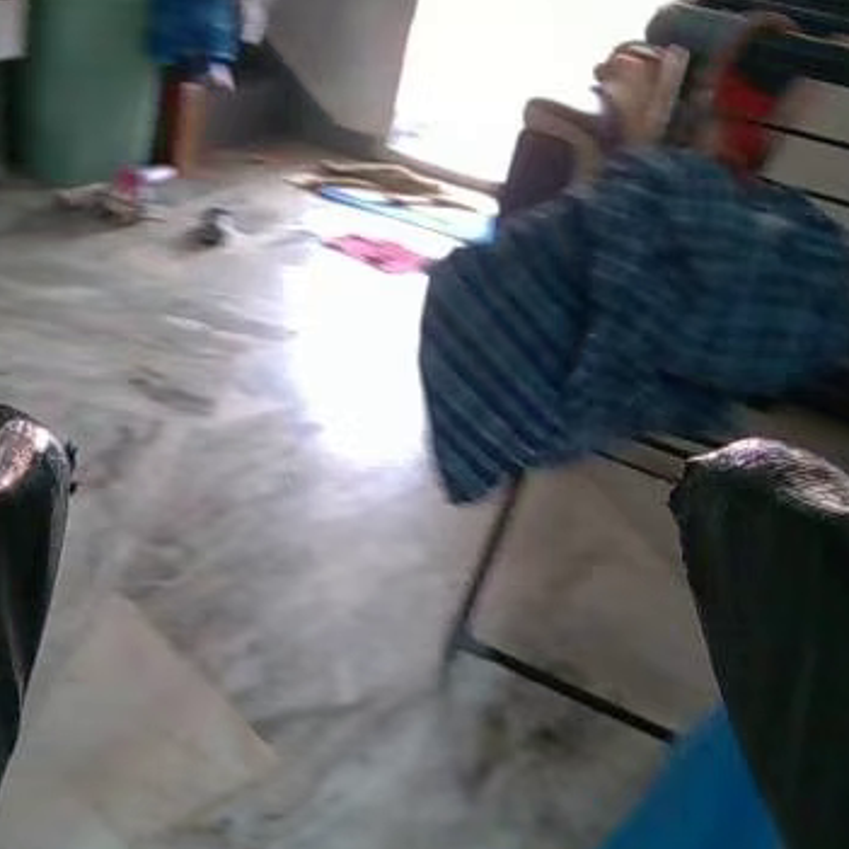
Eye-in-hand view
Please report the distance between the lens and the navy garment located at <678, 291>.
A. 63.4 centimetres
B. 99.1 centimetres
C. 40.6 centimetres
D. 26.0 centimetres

A. 63.4 centimetres

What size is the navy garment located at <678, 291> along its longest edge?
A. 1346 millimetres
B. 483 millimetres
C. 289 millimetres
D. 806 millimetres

C. 289 millimetres

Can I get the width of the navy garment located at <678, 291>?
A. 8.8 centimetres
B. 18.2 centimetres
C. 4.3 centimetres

B. 18.2 centimetres

